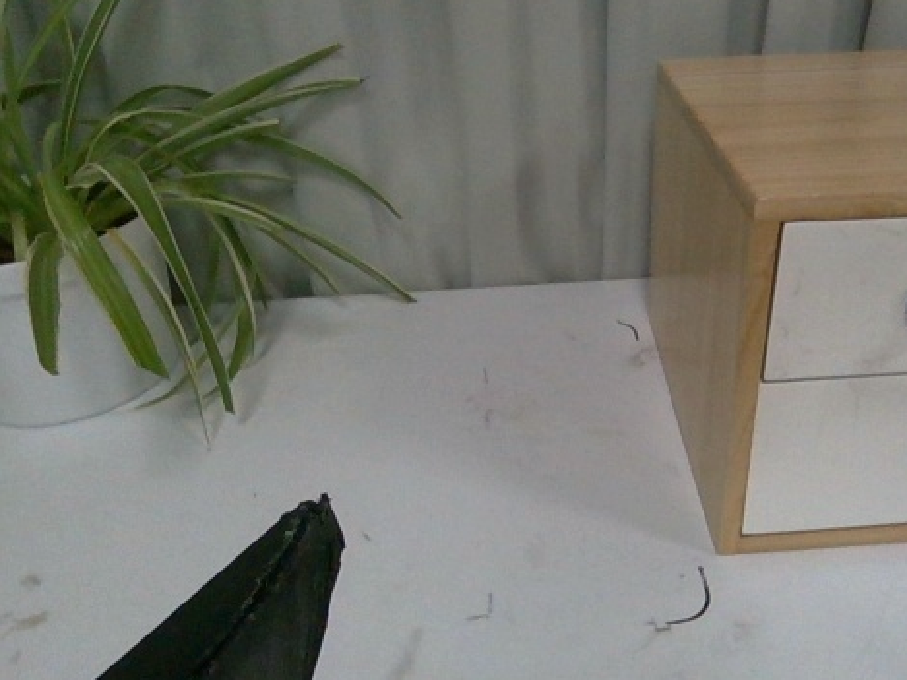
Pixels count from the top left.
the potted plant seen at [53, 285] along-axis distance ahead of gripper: 10.7 inches
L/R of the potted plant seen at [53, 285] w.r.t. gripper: left
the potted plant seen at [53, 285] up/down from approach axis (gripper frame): 4.3 inches down
